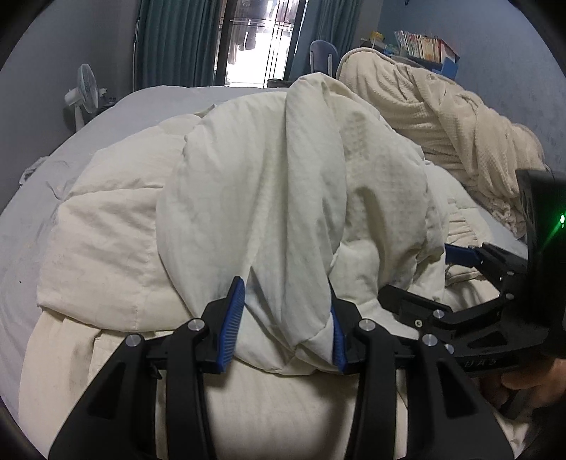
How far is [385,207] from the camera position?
12.0cm

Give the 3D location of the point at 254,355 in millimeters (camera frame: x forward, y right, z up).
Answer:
(100, -14, -65)

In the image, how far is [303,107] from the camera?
126 millimetres

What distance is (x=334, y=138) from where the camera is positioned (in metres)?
0.118

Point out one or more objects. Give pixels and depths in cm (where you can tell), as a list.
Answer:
- bright window [258, 39]
- bed [142, 106]: 50.3 cm
- heaped beige blanket [442, 117]: 48.5 cm
- standing fan [83, 92]

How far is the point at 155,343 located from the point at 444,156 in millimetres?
840

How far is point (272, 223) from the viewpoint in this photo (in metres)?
0.115

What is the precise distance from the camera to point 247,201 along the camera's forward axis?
0.122m

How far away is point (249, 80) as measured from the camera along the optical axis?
2421 mm

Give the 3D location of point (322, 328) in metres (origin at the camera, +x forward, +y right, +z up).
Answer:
(0.084, 0.017, -0.041)

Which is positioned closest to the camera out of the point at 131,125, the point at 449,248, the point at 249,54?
the point at 449,248

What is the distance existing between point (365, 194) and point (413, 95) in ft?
2.497

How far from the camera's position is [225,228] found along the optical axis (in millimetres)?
116

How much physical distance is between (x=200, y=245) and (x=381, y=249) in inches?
4.18

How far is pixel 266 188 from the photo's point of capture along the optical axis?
4.91 inches

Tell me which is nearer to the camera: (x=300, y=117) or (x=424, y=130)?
(x=300, y=117)

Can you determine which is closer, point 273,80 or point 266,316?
point 266,316

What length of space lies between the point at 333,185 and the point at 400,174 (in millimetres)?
51
